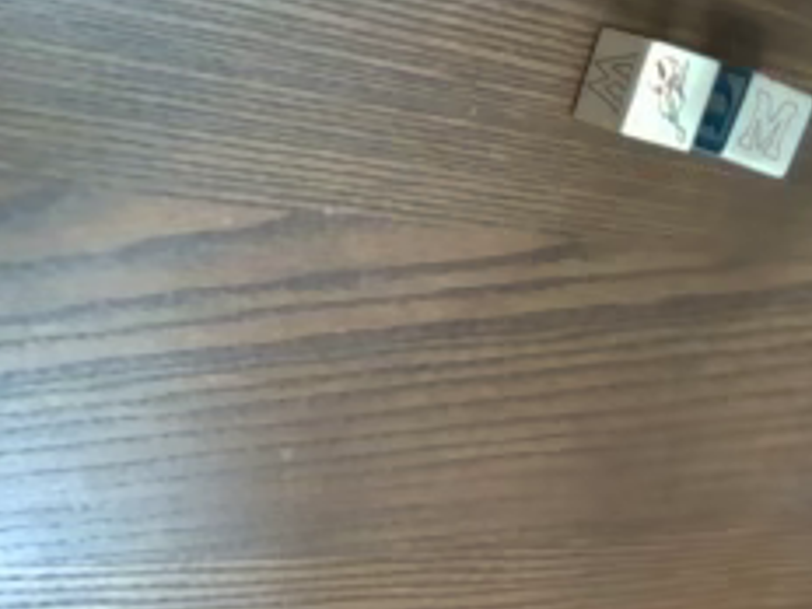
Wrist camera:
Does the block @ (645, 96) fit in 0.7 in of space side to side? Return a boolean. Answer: false
